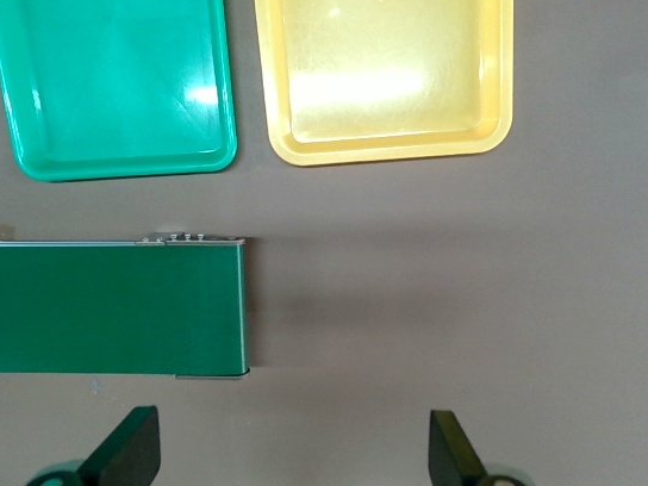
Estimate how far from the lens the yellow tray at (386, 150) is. about 20.2 inches
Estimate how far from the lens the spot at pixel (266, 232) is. about 21.8 inches
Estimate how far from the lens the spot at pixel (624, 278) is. about 21.7 inches
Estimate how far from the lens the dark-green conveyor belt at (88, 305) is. about 19.8 inches
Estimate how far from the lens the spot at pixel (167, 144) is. about 21.2 inches
